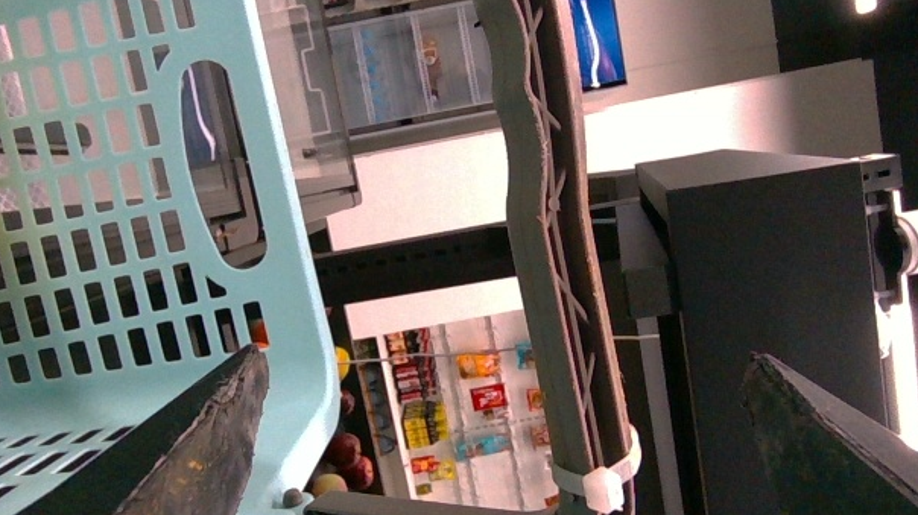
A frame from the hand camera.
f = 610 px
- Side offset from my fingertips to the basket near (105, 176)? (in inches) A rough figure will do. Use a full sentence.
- In the left-right direction, the basket near (105, 176) is displaced from the claw by 7 inches to the left.
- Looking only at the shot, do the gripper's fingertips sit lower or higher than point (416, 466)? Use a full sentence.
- In the shot, the gripper's fingertips appear higher than point (416, 466).
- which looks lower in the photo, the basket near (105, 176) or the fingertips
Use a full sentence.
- The fingertips are lower in the photo.
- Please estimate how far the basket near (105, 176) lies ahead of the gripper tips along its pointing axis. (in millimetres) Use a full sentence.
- The remaining forward travel before the fingers are even with the basket near (105, 176) is 211 millimetres.
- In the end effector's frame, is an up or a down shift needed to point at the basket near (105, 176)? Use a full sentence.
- In gripper coordinates, pointing straight at the basket near (105, 176) requires the gripper to move down.
